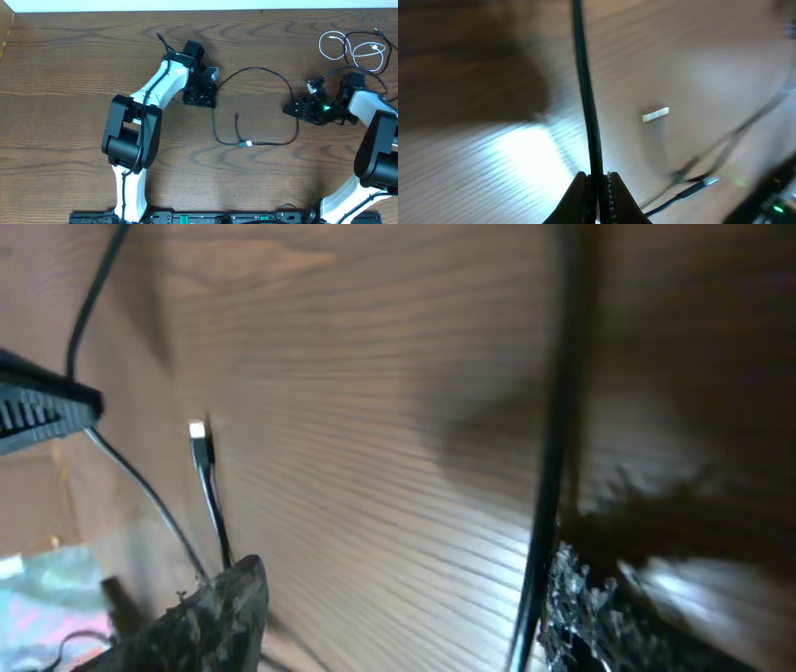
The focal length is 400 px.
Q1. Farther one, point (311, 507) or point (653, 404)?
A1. point (311, 507)

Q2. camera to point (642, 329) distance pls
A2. approx. 73 millimetres

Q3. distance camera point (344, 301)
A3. approx. 127 millimetres

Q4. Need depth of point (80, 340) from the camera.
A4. approx. 430 millimetres

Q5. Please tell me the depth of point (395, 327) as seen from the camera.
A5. approx. 114 millimetres

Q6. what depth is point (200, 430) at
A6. approx. 233 millimetres

